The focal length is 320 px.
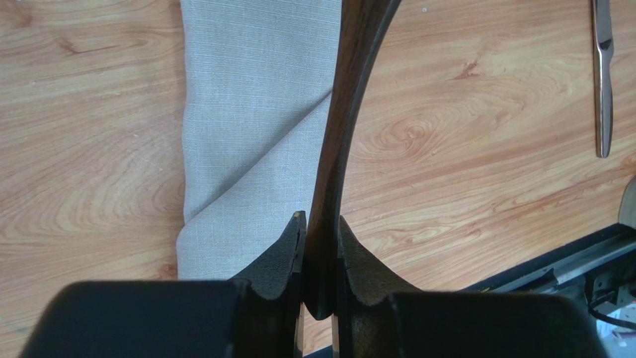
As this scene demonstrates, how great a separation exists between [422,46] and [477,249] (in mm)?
194

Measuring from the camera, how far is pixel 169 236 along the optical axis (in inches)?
8.25

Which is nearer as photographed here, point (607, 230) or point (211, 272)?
point (211, 272)

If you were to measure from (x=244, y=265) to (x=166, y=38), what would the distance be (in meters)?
0.143

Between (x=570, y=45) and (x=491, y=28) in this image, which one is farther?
(x=570, y=45)

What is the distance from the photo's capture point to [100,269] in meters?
0.201

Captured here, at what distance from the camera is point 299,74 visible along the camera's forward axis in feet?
0.604

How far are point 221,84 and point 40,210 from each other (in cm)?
12.6

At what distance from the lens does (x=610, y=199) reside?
0.356m

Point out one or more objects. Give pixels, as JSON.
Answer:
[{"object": "dark utensil handle", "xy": [340, 127]}]

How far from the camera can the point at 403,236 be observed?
27.3 centimetres

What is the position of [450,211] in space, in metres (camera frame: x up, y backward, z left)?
(-0.025, -0.283, -0.112)

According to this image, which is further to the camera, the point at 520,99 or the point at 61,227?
the point at 520,99

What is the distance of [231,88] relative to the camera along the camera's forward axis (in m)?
0.179

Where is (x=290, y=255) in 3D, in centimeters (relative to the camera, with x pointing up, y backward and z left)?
(-2.2, -9.5, 0.9)

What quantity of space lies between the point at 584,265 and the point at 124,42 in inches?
19.25

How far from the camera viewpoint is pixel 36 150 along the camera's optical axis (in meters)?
0.174

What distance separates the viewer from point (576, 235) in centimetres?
35.2
